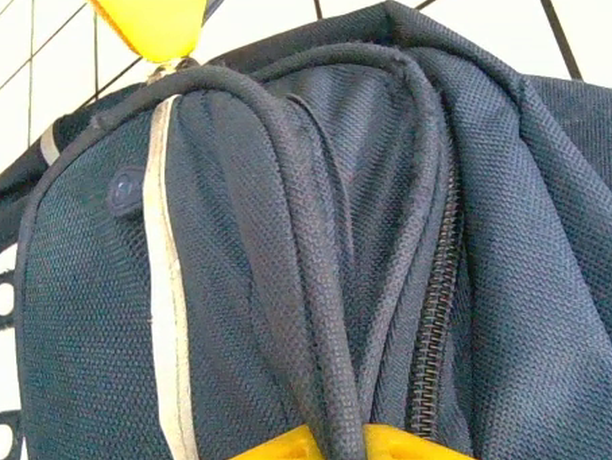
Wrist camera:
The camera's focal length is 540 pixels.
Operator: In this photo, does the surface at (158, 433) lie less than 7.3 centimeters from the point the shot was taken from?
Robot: no
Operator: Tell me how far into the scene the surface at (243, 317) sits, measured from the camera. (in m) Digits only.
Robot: 0.111
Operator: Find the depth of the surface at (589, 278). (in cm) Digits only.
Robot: 10.4
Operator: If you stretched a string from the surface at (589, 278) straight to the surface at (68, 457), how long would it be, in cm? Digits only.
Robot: 13.6
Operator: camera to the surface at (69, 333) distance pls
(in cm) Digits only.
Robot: 14.7
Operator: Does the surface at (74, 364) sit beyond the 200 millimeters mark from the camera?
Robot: no
